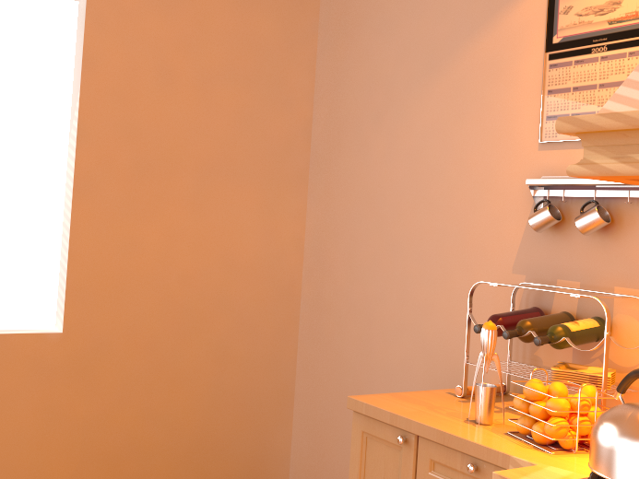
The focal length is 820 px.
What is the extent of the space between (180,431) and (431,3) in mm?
2086

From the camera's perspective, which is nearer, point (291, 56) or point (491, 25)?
point (491, 25)

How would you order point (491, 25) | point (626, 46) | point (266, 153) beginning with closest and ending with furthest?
point (626, 46)
point (491, 25)
point (266, 153)

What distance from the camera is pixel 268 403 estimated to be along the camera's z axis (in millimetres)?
3824

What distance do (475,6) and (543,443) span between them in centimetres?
165

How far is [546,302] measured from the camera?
274 cm

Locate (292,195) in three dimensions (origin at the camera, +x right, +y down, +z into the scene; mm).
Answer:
(-127, -206, 3836)

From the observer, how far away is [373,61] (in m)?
3.51

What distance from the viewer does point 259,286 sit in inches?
148

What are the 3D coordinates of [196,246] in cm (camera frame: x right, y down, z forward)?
(-54, 3, 356)

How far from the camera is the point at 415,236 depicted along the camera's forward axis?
128 inches

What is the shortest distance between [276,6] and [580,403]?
2351mm

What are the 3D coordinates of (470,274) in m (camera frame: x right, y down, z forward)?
(0.54, 0.13, 3.01)

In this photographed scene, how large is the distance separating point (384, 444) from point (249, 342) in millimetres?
1392

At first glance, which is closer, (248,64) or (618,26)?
(618,26)

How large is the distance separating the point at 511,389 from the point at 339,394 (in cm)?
97

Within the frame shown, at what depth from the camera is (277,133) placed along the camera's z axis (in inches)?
148

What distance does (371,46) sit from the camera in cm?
353

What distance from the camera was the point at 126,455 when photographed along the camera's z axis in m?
3.43

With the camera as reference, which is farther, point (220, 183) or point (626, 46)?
point (220, 183)

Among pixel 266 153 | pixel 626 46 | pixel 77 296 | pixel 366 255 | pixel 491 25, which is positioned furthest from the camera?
pixel 266 153

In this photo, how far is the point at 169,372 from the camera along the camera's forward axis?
352cm

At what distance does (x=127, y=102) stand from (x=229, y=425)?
1503 mm
